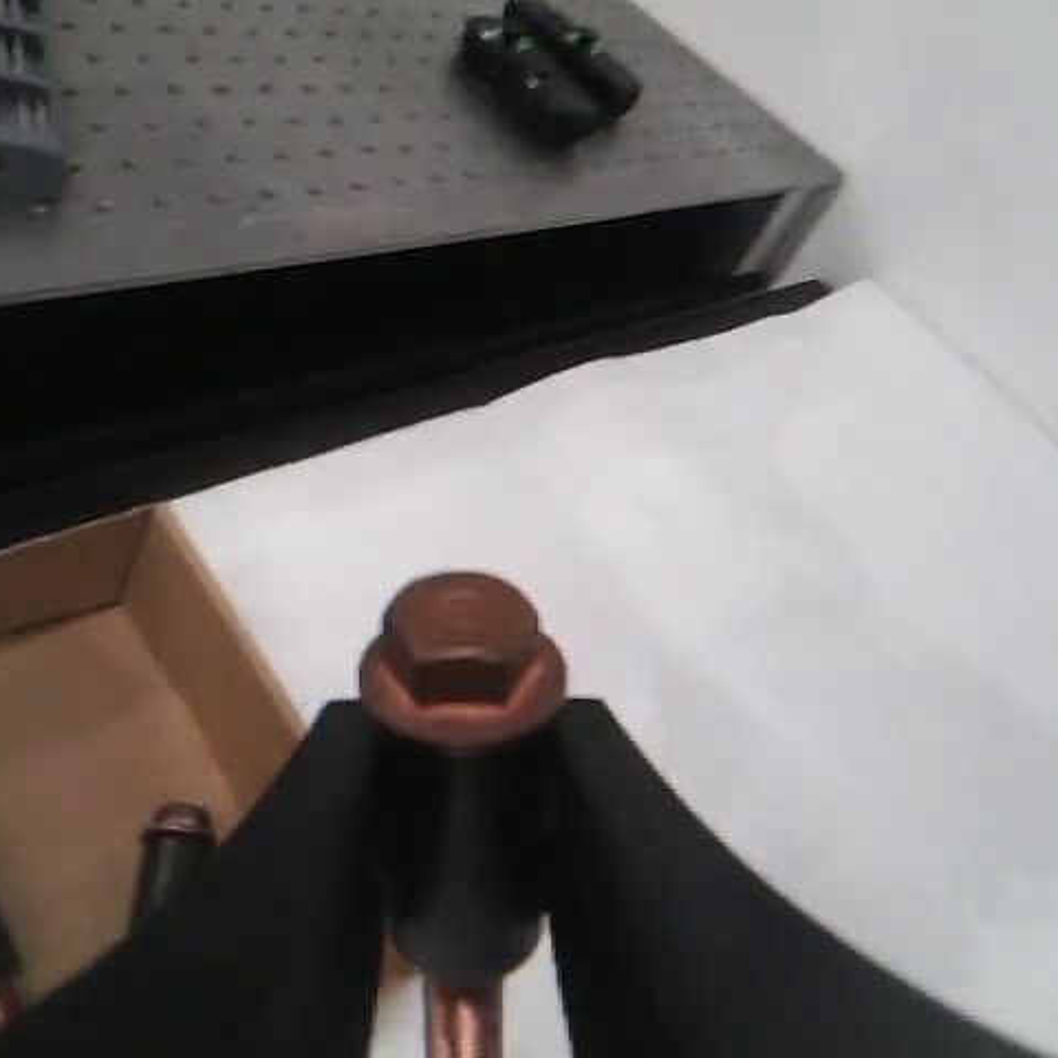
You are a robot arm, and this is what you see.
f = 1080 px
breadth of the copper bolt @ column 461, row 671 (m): 0.018
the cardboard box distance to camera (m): 0.358
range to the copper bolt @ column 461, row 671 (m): 0.099
